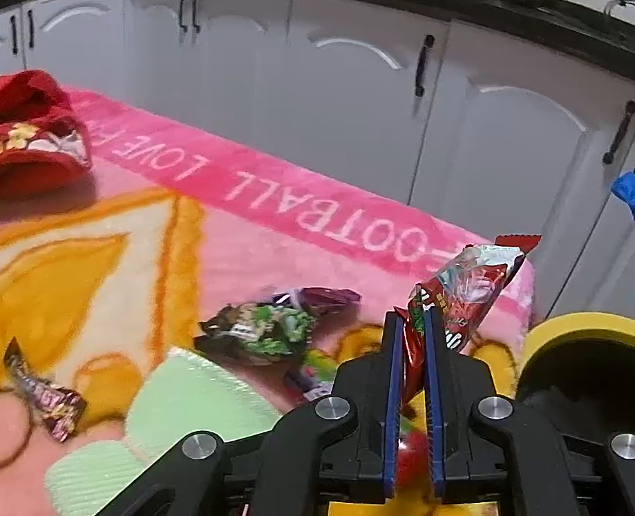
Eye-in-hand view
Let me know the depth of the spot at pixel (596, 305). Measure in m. around 0.761 m
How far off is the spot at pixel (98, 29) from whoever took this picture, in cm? around 120.3 cm
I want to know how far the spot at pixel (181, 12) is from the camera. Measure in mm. around 1091 mm
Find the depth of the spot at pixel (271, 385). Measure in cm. around 25.0 cm
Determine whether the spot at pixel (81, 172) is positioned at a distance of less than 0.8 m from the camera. yes
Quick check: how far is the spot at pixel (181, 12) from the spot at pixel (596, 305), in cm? around 136.6 cm
